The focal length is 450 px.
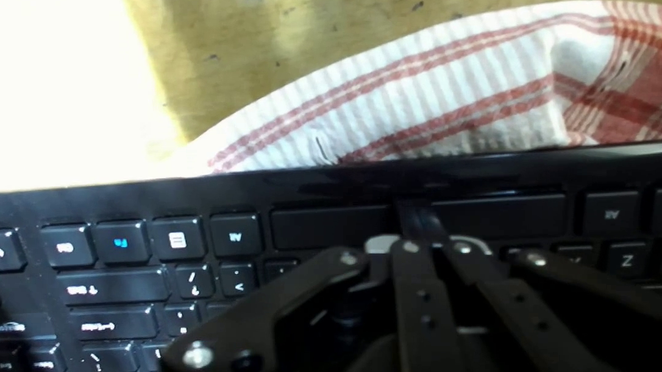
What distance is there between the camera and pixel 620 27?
0.162 metres

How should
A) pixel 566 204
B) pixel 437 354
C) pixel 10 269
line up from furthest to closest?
pixel 10 269
pixel 566 204
pixel 437 354

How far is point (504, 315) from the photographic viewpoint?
3.64 inches

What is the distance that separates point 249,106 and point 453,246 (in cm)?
10.2

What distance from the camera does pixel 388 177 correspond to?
0.167 metres

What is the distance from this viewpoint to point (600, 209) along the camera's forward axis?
16.5cm

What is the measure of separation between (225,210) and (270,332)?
91 mm

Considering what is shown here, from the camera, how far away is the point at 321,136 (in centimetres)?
17.8

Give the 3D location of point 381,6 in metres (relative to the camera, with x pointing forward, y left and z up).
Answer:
(0.171, -0.019, 0.069)

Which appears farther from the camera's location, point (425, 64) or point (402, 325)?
point (425, 64)

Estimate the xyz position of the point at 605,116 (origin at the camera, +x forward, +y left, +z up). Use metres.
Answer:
(0.182, -0.111, 0.028)

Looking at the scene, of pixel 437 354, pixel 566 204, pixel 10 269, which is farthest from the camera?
pixel 10 269

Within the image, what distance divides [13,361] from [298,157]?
16.4cm

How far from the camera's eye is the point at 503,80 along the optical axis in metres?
0.160

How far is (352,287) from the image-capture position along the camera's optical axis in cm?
11.7

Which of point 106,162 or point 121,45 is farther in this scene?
point 106,162

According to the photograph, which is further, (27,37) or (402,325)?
(27,37)

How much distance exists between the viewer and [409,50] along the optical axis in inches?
6.73

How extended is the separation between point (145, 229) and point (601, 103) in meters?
0.189

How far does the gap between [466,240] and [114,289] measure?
146 millimetres

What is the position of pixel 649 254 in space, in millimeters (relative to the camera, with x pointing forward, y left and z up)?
(171, -121, -26)

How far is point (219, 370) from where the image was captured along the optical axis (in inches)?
3.27

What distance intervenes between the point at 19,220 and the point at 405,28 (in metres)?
0.175
